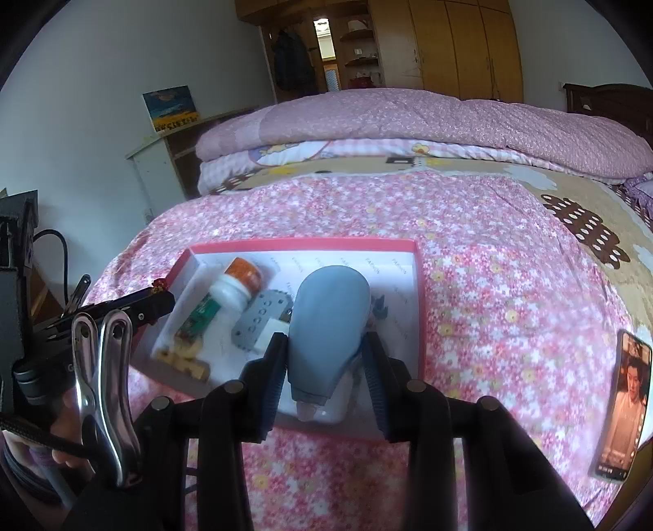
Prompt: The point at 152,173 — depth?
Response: 1.156 m

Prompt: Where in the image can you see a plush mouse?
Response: no plush mouse in view

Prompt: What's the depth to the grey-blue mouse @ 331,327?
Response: 0.119 m

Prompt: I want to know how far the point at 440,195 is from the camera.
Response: 0.377 m

